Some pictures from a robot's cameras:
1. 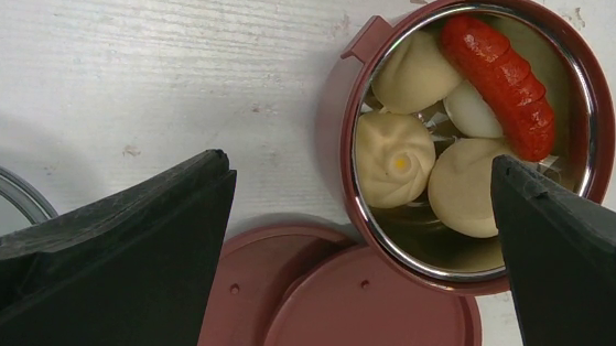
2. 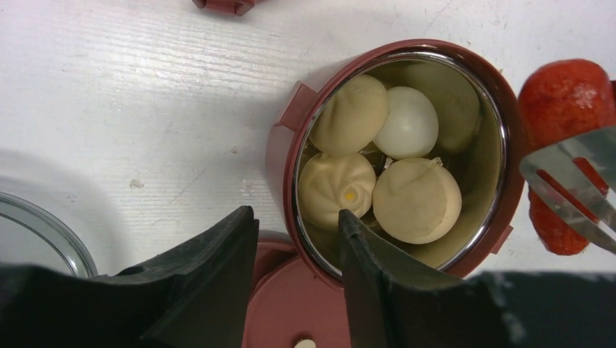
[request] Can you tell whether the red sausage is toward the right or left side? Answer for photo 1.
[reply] right
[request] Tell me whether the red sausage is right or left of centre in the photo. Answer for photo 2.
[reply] right
